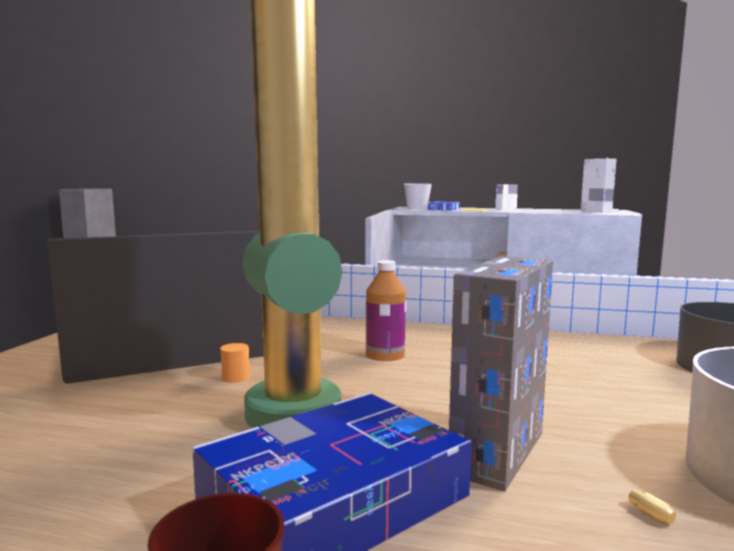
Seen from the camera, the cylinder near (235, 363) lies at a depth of 83.5 centimeters.
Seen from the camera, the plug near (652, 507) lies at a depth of 50.2 centimeters.
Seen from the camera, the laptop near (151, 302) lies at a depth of 85.6 centimeters.
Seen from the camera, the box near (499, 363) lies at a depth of 53.3 centimeters.
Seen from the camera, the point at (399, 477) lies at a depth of 47.5 centimeters.
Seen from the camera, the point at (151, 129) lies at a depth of 263.1 centimeters.
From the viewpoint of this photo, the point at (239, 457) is 49.9 centimeters away.
